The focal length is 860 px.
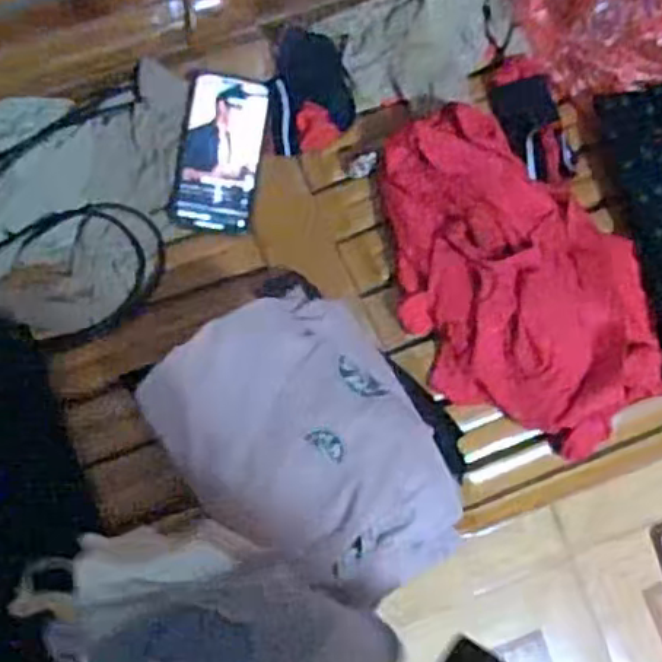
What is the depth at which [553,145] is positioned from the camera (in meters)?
0.836

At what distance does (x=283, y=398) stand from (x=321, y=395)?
0.100ft

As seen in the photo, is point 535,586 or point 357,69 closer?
point 357,69

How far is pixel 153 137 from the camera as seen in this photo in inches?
32.79

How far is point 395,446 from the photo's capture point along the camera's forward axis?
694 millimetres

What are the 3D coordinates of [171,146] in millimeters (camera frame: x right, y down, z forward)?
(-154, -177, 836)

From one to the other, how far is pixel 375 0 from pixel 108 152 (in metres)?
0.302

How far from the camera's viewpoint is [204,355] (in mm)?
687

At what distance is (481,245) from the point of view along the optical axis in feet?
2.544

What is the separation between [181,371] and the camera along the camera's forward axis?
0.689m

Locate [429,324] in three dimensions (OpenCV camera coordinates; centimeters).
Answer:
(8.9, -0.6, 78.3)

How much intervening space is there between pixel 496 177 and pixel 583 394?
21.2cm

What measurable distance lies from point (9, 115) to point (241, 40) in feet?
0.760

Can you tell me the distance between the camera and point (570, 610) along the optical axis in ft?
3.485

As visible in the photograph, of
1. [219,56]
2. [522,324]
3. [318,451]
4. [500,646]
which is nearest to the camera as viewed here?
[318,451]

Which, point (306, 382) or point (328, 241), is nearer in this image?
point (306, 382)

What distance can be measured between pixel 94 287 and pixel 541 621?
2.198 ft

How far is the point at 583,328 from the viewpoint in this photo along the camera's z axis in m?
0.758

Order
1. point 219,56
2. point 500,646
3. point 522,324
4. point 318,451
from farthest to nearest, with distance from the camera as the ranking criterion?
point 500,646 → point 219,56 → point 522,324 → point 318,451

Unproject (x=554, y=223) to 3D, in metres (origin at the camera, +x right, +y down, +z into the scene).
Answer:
(0.202, -0.097, 0.791)

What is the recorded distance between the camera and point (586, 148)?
0.864 meters

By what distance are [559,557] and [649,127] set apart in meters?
0.527

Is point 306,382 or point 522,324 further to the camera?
point 522,324
